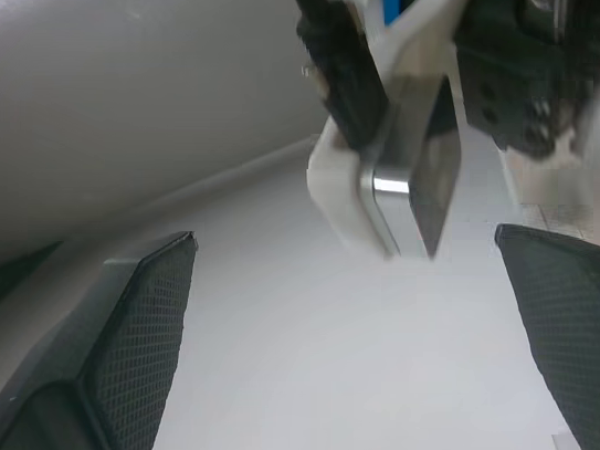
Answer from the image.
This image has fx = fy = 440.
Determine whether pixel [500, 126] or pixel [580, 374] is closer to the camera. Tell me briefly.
Pixel [580, 374], it seems.

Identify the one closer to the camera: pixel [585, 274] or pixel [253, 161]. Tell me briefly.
Should be pixel [585, 274].

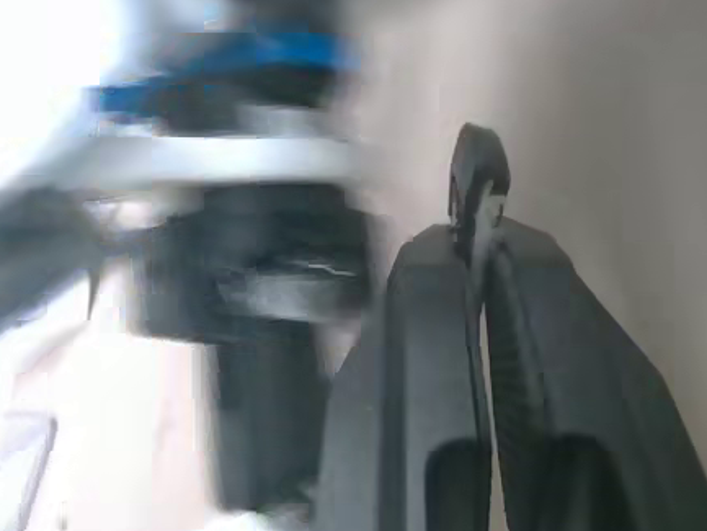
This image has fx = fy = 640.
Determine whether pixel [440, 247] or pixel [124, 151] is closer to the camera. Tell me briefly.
Pixel [440, 247], it seems.

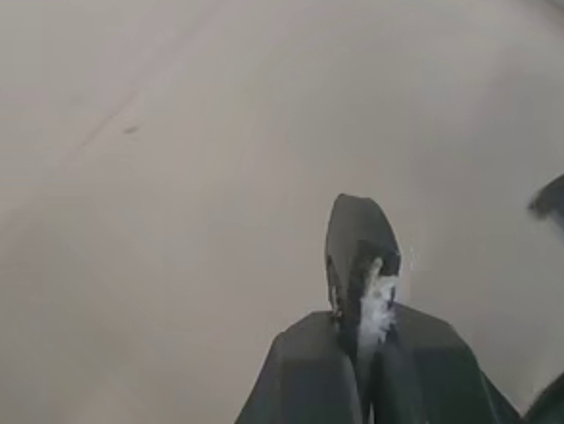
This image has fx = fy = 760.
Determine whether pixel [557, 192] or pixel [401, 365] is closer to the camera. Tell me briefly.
Pixel [401, 365], it seems.

